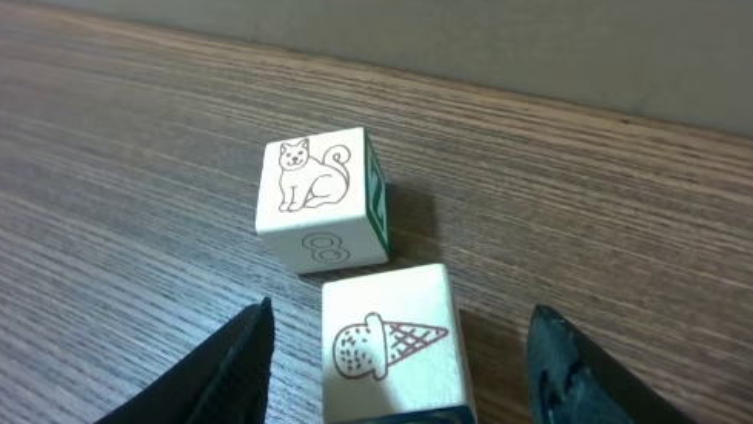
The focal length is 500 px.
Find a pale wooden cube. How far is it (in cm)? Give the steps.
Location: (396, 372)
Endpoints: (322, 347), (462, 343)
Apparent size = sqrt((462 - 322)**2 + (347 - 343)**2) = 140 px
Physical size ~ 3.0 cm
Distance from the camera = focal length * physical size / apparent size = 500 * 3.0 / 140 = 10.7 cm
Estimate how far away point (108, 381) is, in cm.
14.2
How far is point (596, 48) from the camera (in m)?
0.149
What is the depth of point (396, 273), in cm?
11.4
